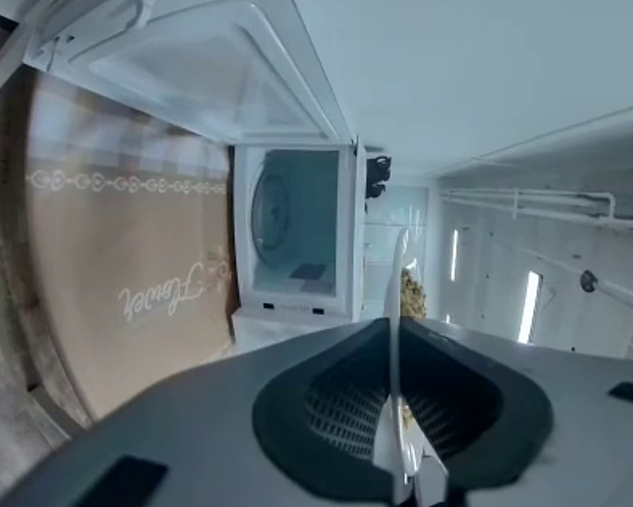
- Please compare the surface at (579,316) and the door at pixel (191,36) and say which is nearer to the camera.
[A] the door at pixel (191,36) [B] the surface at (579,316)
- A
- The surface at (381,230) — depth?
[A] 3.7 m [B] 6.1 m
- B
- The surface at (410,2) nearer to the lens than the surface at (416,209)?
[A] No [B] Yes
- B
